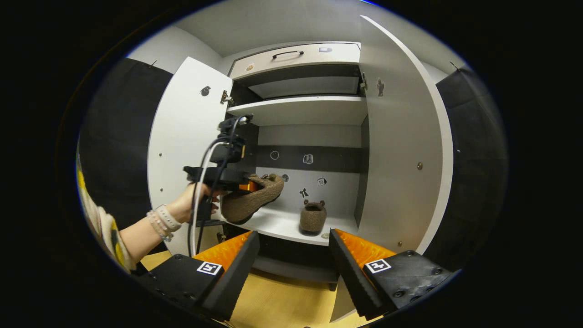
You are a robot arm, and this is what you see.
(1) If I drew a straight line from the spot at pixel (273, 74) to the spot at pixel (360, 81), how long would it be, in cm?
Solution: 33.8 cm
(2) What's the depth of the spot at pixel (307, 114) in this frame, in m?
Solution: 0.507 m
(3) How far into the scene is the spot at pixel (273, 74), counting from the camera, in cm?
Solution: 44.2 cm
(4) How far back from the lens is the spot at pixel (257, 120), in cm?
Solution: 62.1 cm
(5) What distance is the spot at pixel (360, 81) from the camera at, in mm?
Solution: 422 mm
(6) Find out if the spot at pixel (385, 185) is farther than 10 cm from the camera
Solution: Yes
